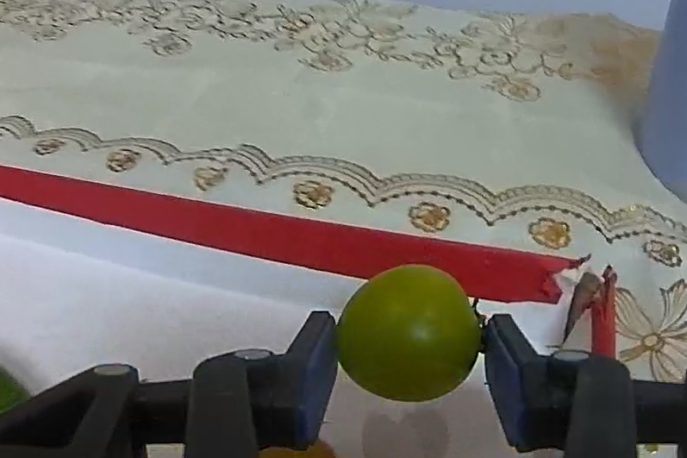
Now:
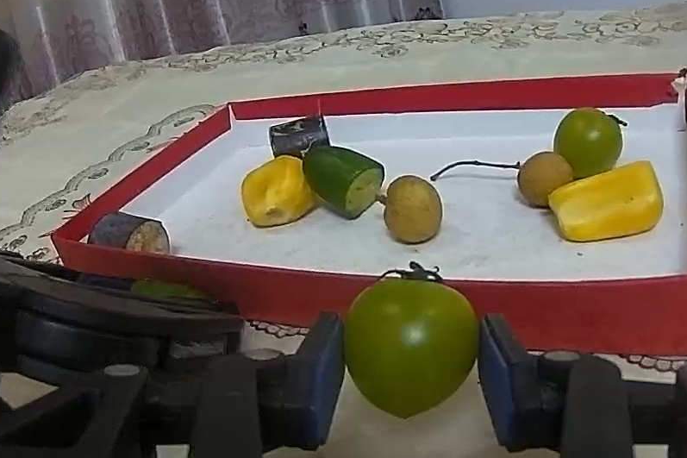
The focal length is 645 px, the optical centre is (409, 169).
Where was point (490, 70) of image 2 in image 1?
[282, 112]
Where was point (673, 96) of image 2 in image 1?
[552, 295]
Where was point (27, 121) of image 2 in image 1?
out of view
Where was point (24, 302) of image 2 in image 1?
moved
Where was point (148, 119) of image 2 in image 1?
out of view
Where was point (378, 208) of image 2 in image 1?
hidden
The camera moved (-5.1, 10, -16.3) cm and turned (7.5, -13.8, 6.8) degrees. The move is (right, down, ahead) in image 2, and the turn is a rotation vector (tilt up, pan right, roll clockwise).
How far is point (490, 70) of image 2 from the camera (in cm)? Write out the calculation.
In image 1: (282, 112)
Lens distortion: small
Corrected for the turn = (282, 112) rotated by (-7.5, 13.8, -6.8) degrees = (438, 203)
Parallax in y = 203 - 70 = 133 px
Pixels from centre = 203 - 169 = 34 px
Depth = (focal length × move down - pixels from centre × move ahead) / parallax = (645 × 10 - 34 × (-16.3)) / 133 = (6450 - (-554.2)) / 133 = 7004.2 / 133 = 52.7 cm
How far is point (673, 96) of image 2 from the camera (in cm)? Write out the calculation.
In image 1: (552, 295)
Lens distortion: too large to triangulate
Depth by eye ≈ 34.6 cm
